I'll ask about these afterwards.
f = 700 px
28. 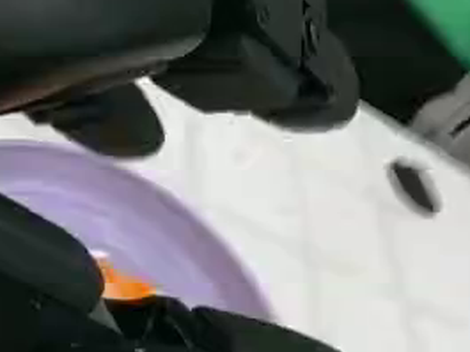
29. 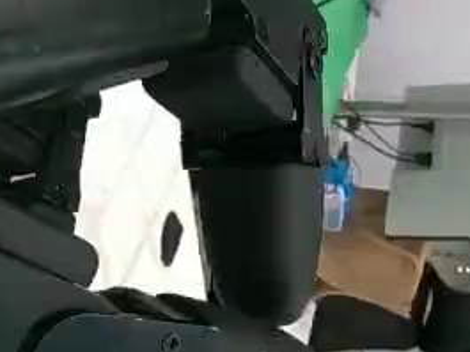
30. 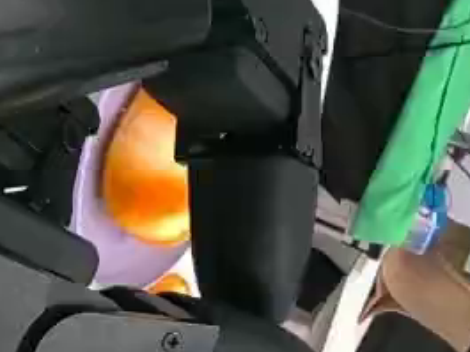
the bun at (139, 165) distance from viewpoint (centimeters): 35.6
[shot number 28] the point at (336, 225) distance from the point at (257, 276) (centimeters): 10.7
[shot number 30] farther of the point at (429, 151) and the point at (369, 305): point at (369, 305)
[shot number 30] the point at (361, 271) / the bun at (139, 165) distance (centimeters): 85.1
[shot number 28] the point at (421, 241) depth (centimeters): 55.2
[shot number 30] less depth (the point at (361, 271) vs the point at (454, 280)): point at (361, 271)
